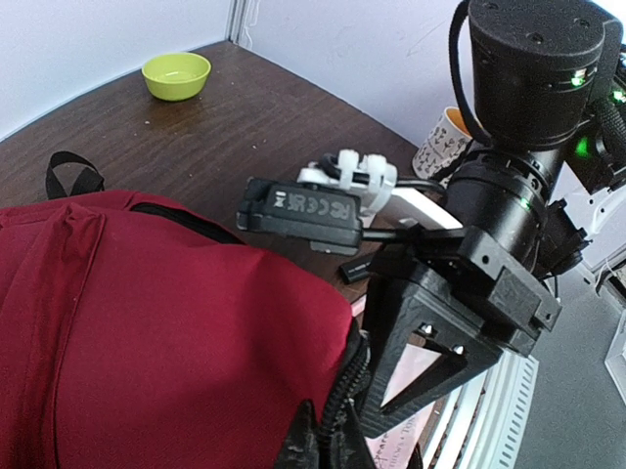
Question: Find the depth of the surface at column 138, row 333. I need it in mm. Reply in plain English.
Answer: About 184 millimeters.

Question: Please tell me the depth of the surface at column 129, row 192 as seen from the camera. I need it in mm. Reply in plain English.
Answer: It's about 293 millimeters away.

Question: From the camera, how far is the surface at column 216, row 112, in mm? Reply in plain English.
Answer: It's roughly 477 millimeters from the lens.

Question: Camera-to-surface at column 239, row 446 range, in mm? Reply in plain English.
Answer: 161 millimeters or so.

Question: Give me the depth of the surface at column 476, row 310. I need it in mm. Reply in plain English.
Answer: 129 millimeters or so.

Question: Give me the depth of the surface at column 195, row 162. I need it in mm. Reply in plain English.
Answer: It's 406 millimeters away.

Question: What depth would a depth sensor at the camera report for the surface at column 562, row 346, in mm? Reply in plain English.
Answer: Its depth is about 412 millimeters.

